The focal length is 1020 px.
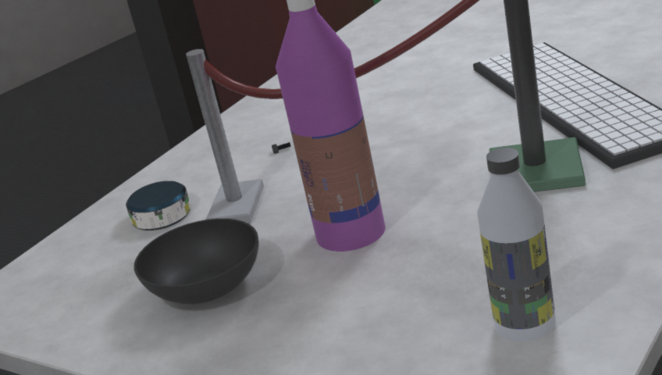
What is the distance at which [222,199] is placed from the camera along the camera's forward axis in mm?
1394

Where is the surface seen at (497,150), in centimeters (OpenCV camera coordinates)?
(15.7, -3.5, 96.5)

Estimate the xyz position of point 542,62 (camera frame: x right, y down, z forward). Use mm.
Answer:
(332, -197, 1606)

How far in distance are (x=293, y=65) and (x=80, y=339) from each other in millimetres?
399

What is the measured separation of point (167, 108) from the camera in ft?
8.980

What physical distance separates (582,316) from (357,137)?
1.084ft

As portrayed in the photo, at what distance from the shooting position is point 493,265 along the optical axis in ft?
3.234

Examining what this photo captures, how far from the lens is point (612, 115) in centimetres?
138.7

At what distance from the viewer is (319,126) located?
1163 millimetres

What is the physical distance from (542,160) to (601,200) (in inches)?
4.21

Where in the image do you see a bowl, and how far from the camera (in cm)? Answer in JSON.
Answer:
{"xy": [198, 260], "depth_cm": 126.7}

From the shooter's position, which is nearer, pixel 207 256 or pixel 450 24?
pixel 207 256

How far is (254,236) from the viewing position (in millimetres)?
1219

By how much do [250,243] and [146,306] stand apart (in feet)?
0.474

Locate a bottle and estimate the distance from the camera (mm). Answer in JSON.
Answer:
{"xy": [515, 251], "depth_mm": 966}

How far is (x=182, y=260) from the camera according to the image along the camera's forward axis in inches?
49.75

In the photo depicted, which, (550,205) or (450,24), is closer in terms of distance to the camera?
(550,205)

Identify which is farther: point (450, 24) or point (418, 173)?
point (450, 24)

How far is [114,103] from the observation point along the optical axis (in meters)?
4.166
